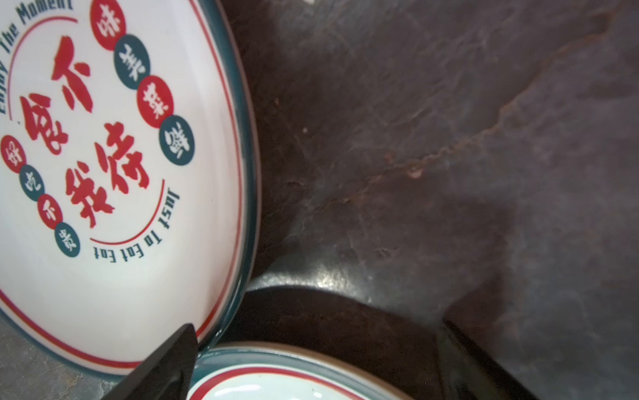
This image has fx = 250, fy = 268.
point (72, 75) range from camera:
0.103 m.
camera-to-point (233, 298) distance:
0.093 m.
range to point (270, 92):
0.091 m.
Distance (point (270, 92), point (309, 15)):
0.026 m.
